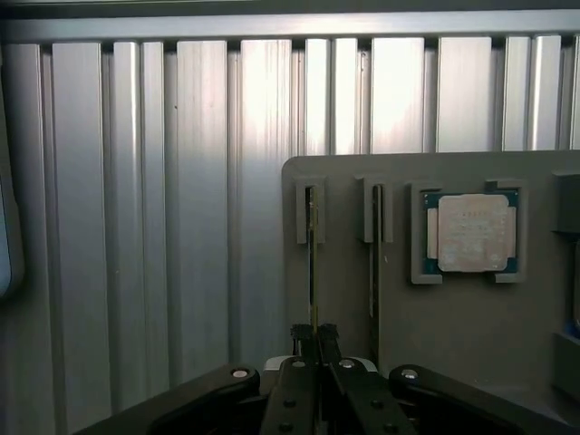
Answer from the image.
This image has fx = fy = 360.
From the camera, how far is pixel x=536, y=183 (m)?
0.208
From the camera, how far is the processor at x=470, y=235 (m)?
0.198
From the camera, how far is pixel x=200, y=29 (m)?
0.220
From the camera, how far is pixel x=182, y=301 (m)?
0.229
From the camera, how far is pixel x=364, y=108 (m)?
0.219
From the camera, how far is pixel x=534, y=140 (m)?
0.213
